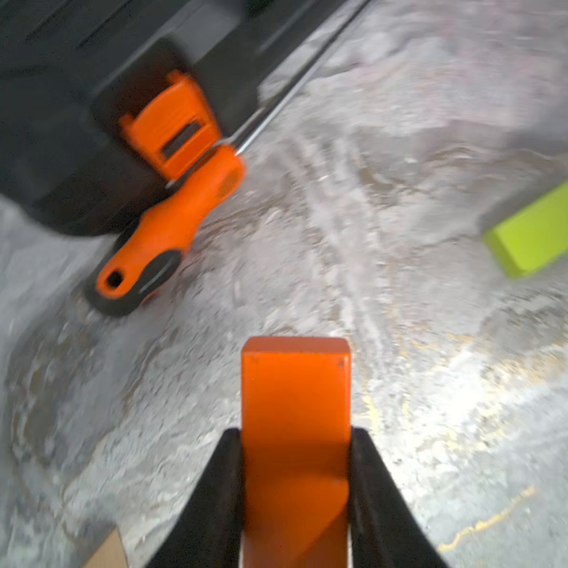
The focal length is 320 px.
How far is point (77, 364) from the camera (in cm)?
18.6
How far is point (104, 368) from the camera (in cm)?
18.5
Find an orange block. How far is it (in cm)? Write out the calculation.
Location: (297, 432)
Opposite edges: (243, 452), (348, 452)
Span in pixels = 348 − 243 = 105 px
Actual span ≈ 2.7 cm
Distance = focal length × actual span / span in pixels = 320 × 2.7 / 105 = 8.2 cm
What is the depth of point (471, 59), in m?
0.198
